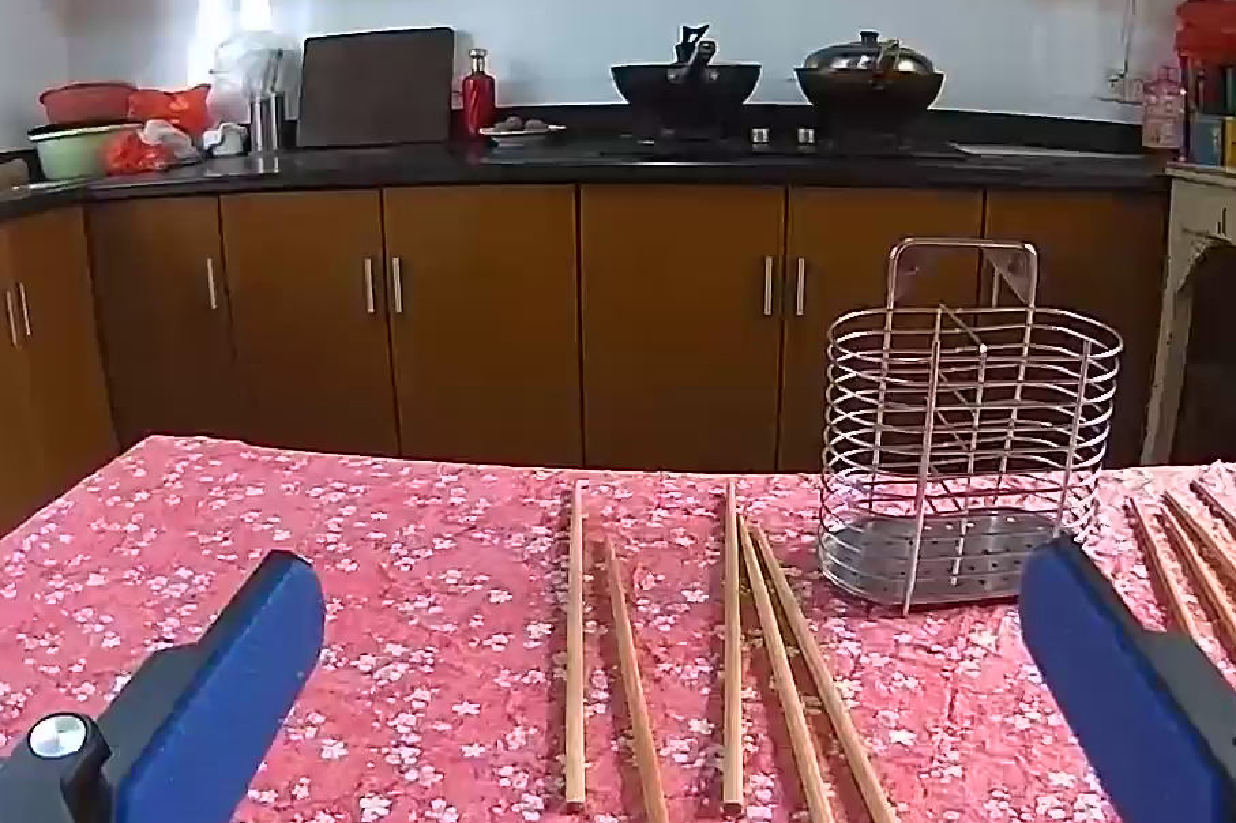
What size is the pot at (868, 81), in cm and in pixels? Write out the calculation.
Actual span: about 21.3 cm
Edges: (843, 42), (901, 125)
Apparent span = sqrt((901 - 843)^2 + (125 - 42)^2) = 101 px
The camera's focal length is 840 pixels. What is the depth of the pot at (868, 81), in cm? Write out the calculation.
Depth = focal length * actual span / apparent span = 840 * 21.3 / 101 = 177.1 cm
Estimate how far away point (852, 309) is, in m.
1.551
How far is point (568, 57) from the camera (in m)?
2.014
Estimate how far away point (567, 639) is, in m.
0.355
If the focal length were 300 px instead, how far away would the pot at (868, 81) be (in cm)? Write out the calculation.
Depth = focal length * actual span / apparent span = 300 * 21.3 / 101 = 63.3 cm
